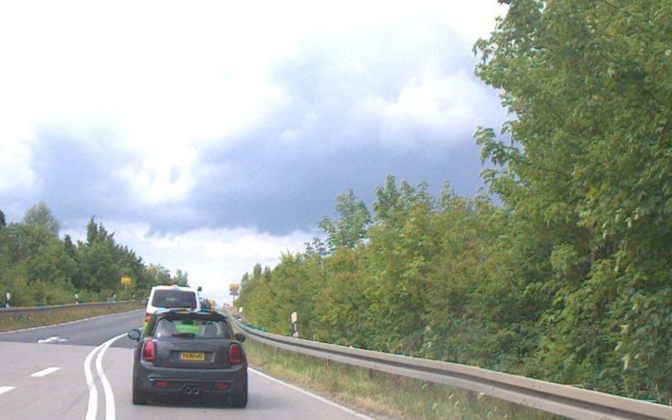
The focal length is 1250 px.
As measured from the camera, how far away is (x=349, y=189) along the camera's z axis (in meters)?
40.1

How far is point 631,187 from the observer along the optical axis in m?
15.7

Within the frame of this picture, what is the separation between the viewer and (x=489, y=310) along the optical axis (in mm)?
22405

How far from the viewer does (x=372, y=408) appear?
18.8 metres

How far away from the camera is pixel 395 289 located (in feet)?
86.0

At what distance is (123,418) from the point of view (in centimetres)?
1639

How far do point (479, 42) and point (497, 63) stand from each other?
470 millimetres

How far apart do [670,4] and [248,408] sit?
27.6 feet

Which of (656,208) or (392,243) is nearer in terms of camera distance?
(656,208)

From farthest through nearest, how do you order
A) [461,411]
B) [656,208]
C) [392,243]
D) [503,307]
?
[392,243]
[503,307]
[461,411]
[656,208]

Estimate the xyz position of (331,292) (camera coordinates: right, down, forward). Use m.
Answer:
(-0.13, 2.13, 34.11)

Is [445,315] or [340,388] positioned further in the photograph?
[445,315]

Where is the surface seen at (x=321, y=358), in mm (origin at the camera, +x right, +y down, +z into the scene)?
(-335, 3244, 28727)

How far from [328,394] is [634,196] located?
8.37 m

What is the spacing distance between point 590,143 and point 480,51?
2.35 m

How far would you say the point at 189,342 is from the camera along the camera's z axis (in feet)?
59.1

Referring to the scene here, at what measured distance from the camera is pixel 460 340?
890 inches

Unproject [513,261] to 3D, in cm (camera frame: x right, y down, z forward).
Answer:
(302, 85, 2147)

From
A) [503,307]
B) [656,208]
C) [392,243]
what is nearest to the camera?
[656,208]

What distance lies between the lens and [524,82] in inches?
717

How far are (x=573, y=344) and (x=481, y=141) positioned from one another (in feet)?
10.6

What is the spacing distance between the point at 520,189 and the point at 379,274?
6973 mm

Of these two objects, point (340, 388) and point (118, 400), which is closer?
point (118, 400)
